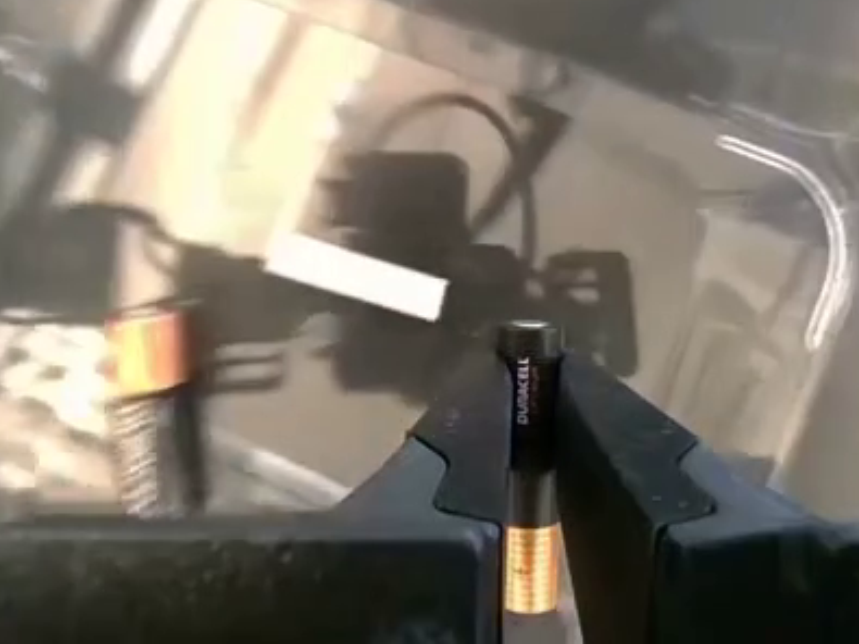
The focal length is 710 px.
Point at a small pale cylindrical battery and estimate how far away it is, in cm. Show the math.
Location: (153, 392)
Edge pixels: (108, 416), (197, 408)
Size in the image = √((197 − 108)² + (416 − 408)²) = 89 px
Real size ≈ 2.0 cm
Depth = focal length × real size / size in the image = 710 × 2.0 / 89 = 16.0 cm
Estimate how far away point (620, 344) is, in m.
0.173
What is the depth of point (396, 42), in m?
0.161
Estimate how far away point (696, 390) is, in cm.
17.5
